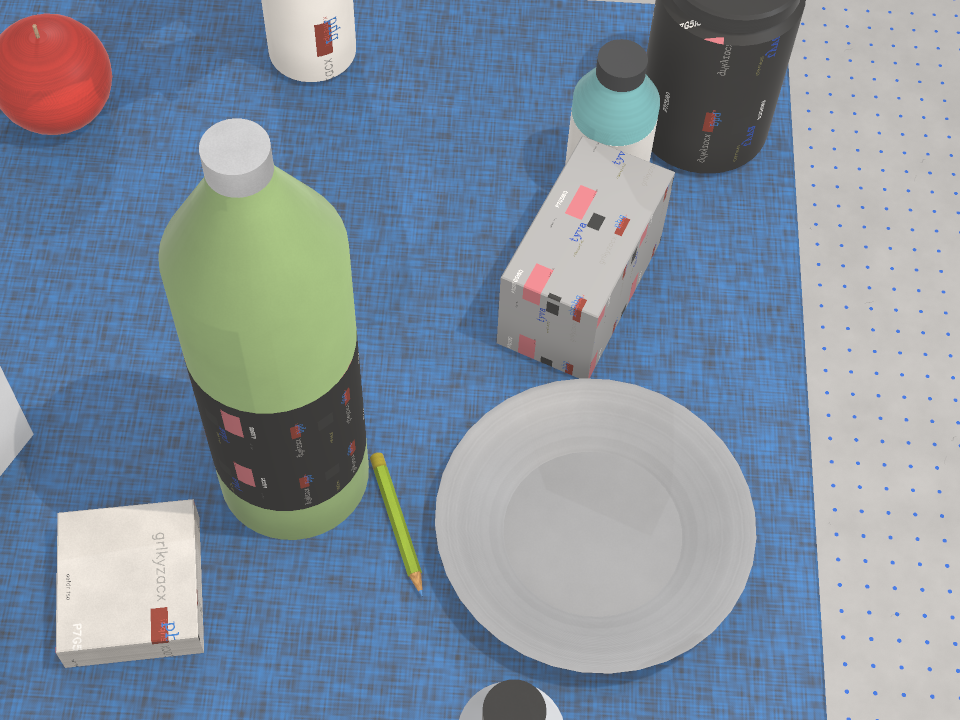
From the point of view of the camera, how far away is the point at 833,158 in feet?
6.521

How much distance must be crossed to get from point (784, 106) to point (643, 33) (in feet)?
0.372

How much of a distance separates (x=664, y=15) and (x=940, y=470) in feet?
3.208

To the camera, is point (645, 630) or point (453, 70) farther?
point (453, 70)

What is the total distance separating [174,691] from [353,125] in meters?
0.403

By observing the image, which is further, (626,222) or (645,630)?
(626,222)

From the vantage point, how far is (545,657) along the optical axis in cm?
84.9

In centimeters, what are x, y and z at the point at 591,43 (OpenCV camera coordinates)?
(7.8, -22.2, 109.9)

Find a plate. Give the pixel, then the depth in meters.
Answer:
(595, 525), 0.909 meters

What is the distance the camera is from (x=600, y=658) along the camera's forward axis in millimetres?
853

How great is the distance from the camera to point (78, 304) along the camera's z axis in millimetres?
982

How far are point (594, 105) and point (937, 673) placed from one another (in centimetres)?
94.7

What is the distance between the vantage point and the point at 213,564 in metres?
0.896

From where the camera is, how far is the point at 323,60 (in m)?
1.052

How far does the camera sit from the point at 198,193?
685 mm

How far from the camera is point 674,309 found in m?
0.990

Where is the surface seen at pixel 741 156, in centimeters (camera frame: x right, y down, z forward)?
(17.2, -13.4, 102.9)

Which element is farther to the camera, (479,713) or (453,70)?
(453,70)
